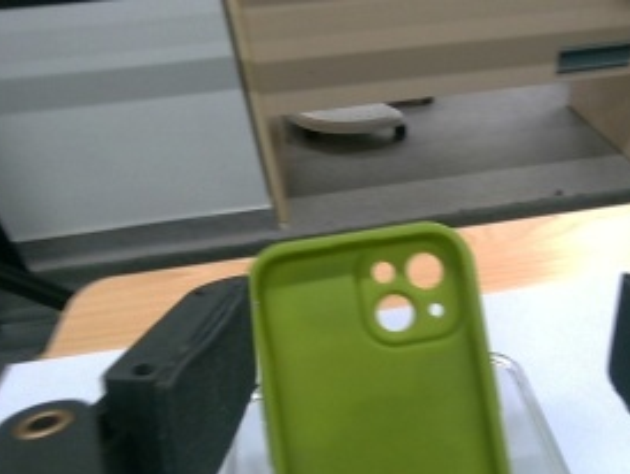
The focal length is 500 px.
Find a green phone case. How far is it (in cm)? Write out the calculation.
Location: (387, 442)
Opposite edges: (267, 416), (493, 383)
Size in pixels = √((493 − 267)² + (416 − 383)²) = 228 px
Real size ≈ 7.3 cm
Depth = focal length × real size / size in pixels = 500 × 7.3 / 228 = 16.0 cm
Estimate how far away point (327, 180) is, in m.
1.675
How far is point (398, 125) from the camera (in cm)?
182.7
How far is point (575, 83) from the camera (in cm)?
188.8
